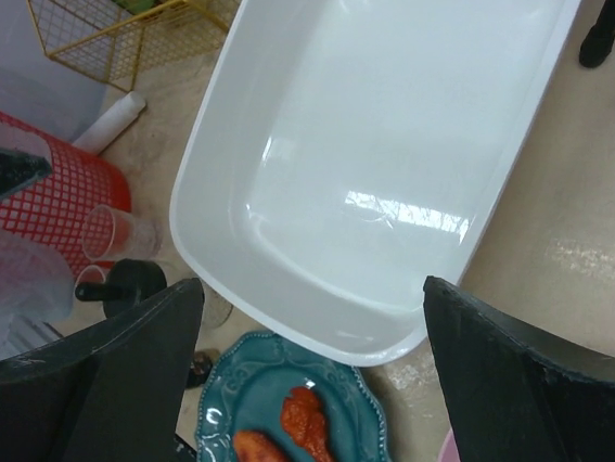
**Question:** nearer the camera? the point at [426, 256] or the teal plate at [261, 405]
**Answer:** the point at [426, 256]

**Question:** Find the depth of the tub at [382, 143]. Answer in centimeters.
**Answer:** 37.7 cm

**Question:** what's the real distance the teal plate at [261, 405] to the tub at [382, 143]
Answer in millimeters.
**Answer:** 262 mm

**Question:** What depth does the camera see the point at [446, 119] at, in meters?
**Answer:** 0.348 m

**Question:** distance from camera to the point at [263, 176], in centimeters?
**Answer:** 44.6 cm

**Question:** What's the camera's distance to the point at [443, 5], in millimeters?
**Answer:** 366 mm

